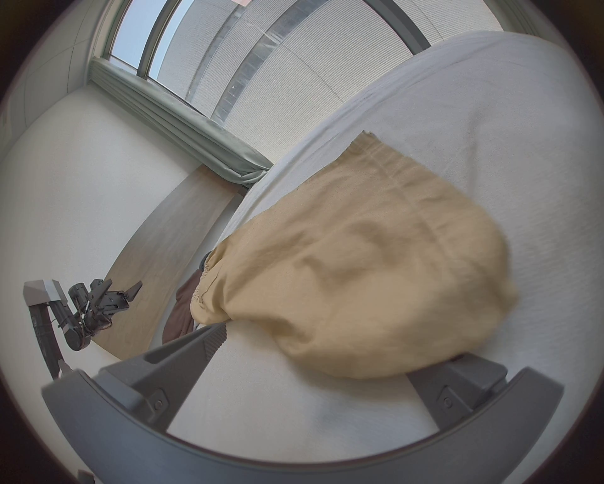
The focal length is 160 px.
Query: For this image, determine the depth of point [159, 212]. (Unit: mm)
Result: Roughly 839 mm.
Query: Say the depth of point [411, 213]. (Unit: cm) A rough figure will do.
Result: Roughly 8 cm.
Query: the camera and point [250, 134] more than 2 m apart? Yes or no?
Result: No.
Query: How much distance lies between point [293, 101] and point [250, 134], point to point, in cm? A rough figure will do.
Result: Roughly 41 cm.
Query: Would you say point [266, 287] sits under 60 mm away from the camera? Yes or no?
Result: No.
